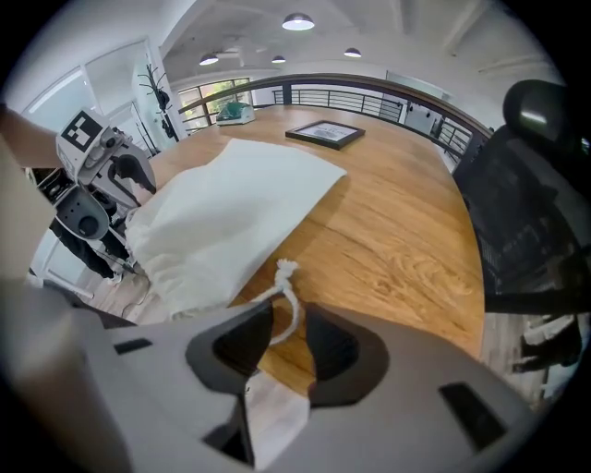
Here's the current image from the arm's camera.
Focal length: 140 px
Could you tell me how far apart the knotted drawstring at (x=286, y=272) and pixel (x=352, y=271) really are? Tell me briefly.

About 62mm apart.

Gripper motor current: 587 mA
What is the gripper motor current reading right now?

587 mA

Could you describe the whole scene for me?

A white cloth bag with a cord lies on a wooden table, with gripper jaws in the foreground and another gripper device at the left. Farther back on the table are a dark-framed item and a small greenish-and-white object. The room is bright, with ceiling lamps, railings and a black chair on the right.

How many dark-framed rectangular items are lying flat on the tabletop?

Just one.

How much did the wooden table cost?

The photo can't tell me that.

